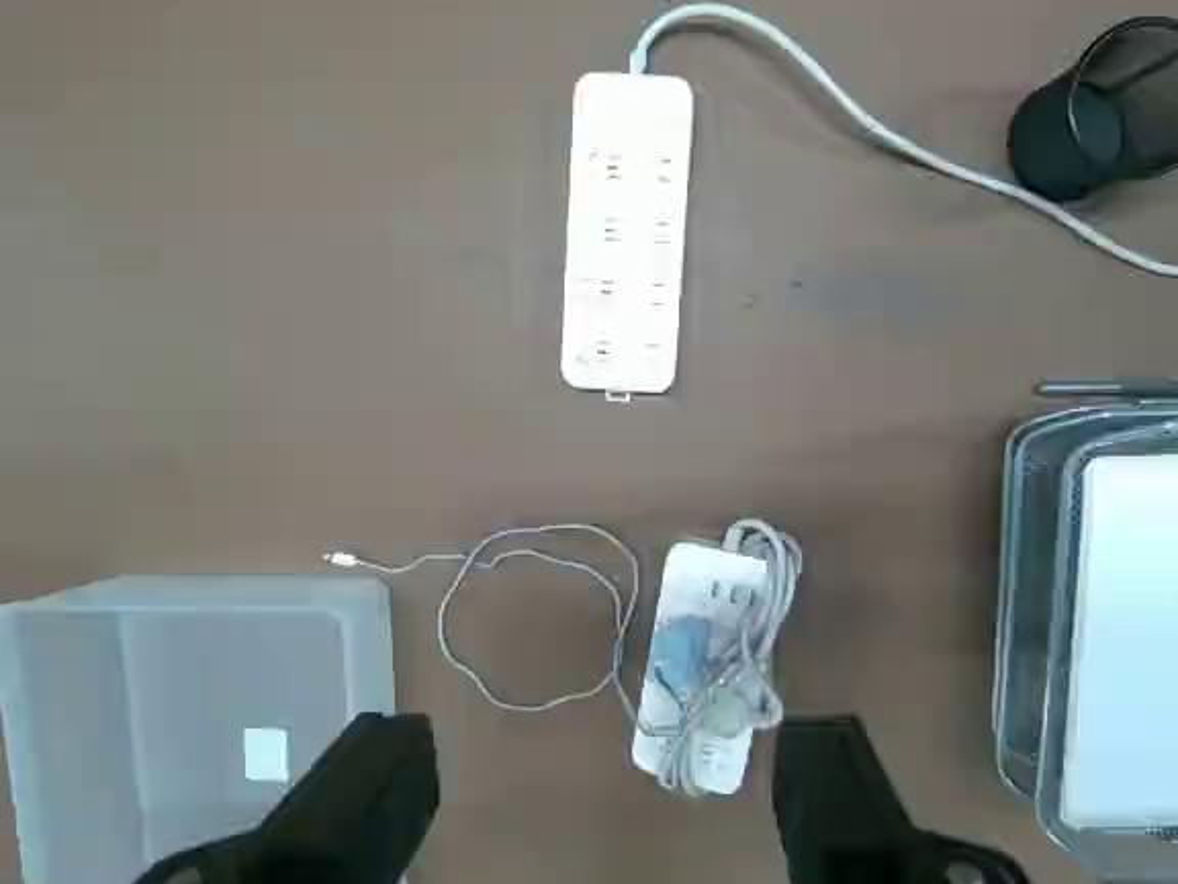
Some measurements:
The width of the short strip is 9 centimeters.
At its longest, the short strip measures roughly 21 centimeters.
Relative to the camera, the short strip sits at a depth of 57 centimeters.
